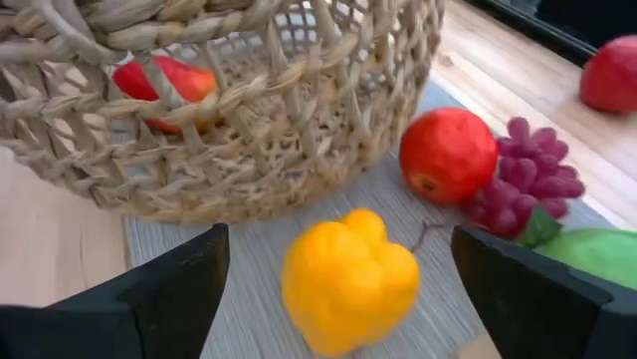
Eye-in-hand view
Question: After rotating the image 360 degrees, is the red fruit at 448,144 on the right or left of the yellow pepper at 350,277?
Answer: right

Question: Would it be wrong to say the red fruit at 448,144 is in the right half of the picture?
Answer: no

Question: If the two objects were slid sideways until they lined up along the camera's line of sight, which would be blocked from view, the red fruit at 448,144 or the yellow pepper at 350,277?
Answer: the red fruit

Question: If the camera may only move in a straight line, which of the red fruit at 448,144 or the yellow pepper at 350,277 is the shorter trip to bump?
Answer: the yellow pepper

